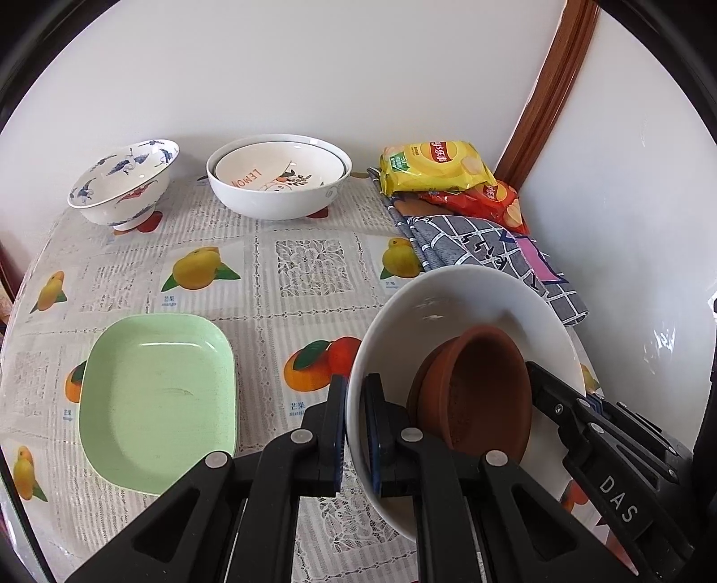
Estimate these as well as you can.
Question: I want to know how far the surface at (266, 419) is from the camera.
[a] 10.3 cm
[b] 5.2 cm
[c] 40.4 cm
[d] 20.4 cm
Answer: d

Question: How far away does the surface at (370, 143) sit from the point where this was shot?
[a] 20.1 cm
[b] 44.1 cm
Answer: b

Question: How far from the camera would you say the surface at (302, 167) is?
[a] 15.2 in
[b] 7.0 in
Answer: a

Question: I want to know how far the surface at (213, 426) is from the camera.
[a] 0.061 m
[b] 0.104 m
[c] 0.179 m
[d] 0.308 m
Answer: c

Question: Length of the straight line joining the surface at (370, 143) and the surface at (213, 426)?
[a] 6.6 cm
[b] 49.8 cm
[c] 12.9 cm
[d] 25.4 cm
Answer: b

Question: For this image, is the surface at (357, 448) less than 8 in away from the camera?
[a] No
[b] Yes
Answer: b

